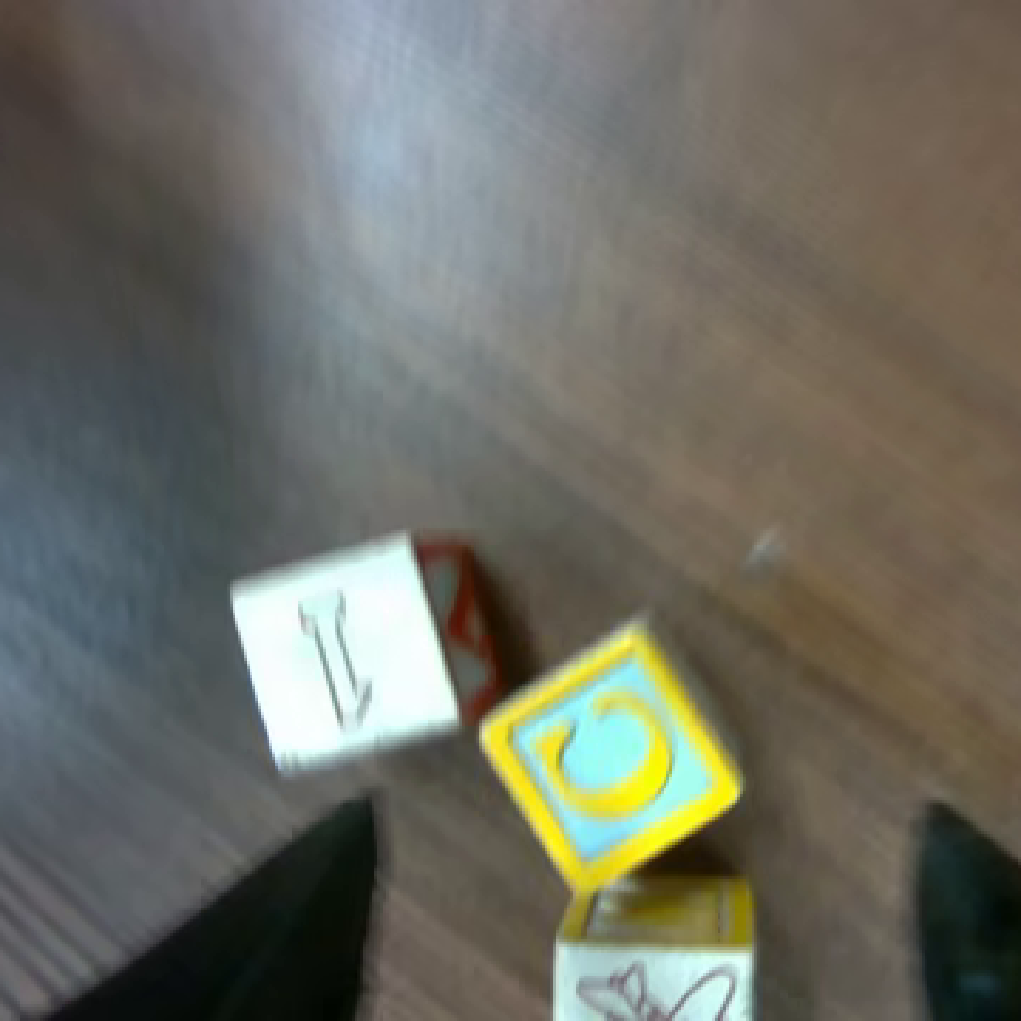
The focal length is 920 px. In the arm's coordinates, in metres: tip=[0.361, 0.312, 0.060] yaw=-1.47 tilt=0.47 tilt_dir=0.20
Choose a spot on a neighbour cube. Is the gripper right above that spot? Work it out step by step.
Neighbour cube: pixel (659, 934)
Spot straight below the gripper: (658, 760)
Gap right in the image ≈ 0.000 m
Gap up in the image ≈ -0.027 m
Image right, in the arm's axes = (cos(yaw), sin(yaw)) = (cos(-1.47), sin(-1.47)) = (0.101, -0.995)
Image up, in the arm's axes = (-sin(yaw), cos(yaw)) = (0.995, 0.101)
Move = gap right × image right + gap up × image up = 0.000 × (0.101, -0.995) + (-0.027) × (0.995, 0.101) = (-0.027, -0.003) m
New position = tip + move = (0.361, 0.312) + (-0.027, -0.003) = (0.334, 0.309) m
Distance to move = √((-0.027)² + (-0.003)²) = 0.027 m
Lined up (within 0.02 m)? 0.027 ≥ 0.02, so no
